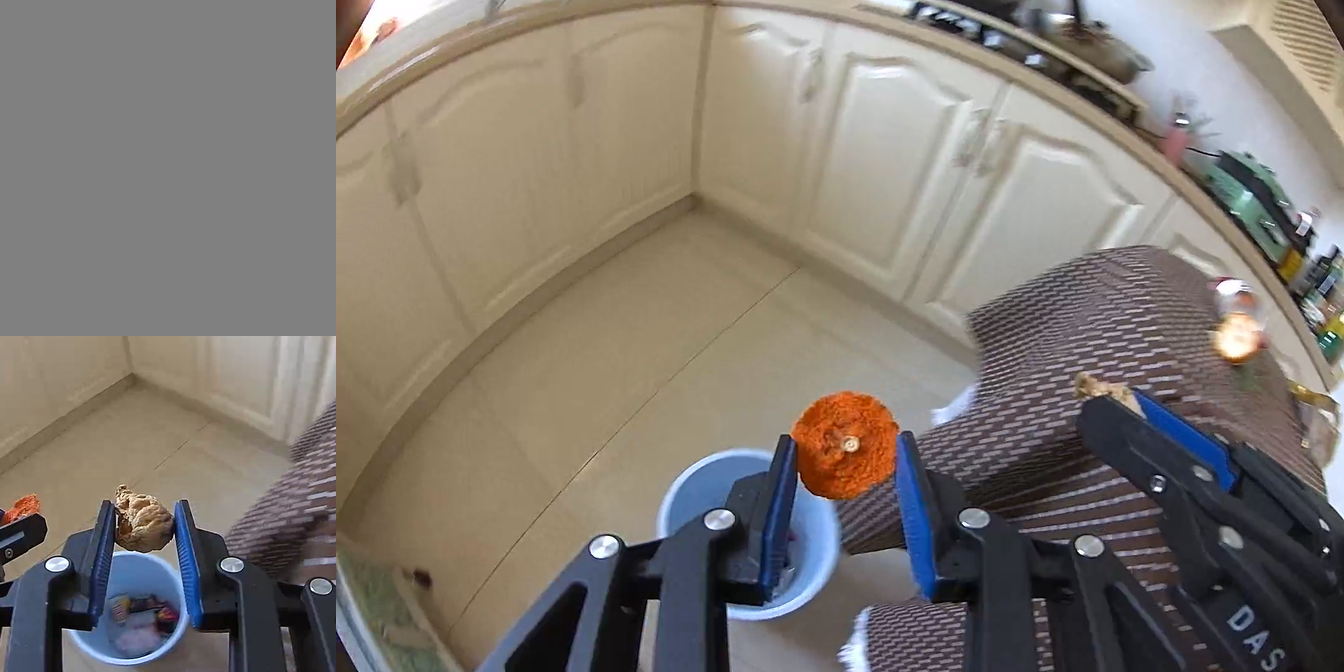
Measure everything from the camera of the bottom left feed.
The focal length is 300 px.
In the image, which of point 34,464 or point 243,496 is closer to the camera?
point 243,496

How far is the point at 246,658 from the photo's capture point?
5.4cm

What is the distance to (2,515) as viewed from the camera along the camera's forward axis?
0.17 m

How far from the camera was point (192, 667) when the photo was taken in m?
0.69

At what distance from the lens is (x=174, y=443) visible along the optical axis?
1148 millimetres

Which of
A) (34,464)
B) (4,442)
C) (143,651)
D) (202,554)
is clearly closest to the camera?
(202,554)

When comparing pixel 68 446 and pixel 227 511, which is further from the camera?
pixel 68 446

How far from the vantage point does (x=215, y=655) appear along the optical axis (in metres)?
0.71

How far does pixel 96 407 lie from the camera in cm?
129.9

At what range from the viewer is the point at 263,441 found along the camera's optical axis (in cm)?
106.3

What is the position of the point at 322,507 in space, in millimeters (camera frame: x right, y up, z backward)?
(84, -6, -147)

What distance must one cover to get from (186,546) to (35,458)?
1225mm

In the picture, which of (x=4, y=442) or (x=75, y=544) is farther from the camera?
(x=4, y=442)

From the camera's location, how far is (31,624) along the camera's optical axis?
5.9cm

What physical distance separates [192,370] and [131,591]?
80.9cm

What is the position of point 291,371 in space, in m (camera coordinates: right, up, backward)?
(0.374, 0.367, -0.751)

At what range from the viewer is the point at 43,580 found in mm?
74

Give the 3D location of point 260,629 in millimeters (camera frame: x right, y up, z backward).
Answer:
(21, -30, -62)

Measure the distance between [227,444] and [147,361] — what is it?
1.679ft

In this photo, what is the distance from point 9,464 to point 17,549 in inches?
45.76

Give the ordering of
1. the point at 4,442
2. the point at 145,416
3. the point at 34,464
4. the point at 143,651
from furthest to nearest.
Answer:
the point at 145,416 → the point at 34,464 → the point at 4,442 → the point at 143,651

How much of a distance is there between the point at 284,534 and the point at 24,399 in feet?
3.65

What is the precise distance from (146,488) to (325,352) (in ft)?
2.37
